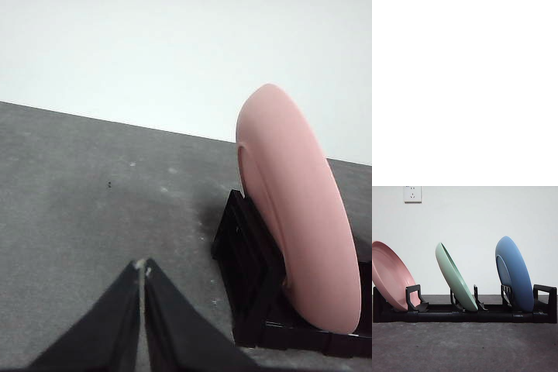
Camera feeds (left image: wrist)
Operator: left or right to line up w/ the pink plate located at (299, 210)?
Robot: For the pink plate located at (299, 210), it's right.
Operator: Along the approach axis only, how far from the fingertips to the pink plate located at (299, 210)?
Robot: 8.6 cm more.
